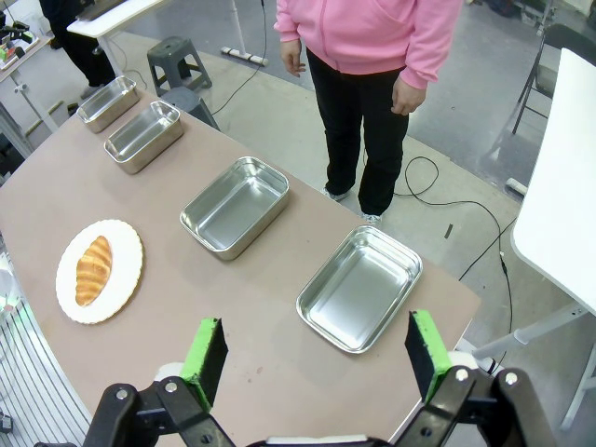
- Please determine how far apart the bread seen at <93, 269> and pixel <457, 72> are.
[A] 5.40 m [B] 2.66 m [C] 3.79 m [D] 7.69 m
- [B] 2.66 m
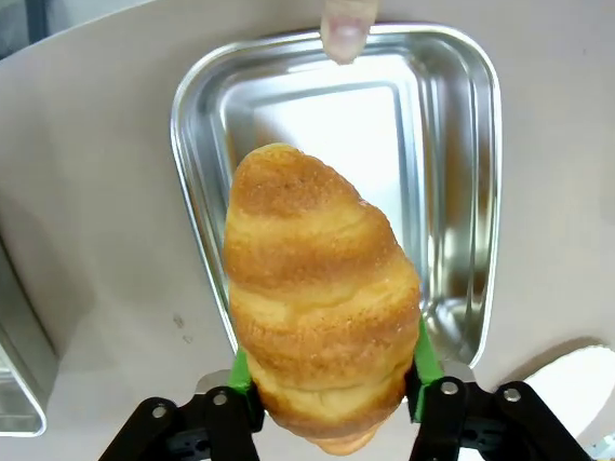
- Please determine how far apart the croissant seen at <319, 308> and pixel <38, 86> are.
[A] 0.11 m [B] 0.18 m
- [B] 0.18 m
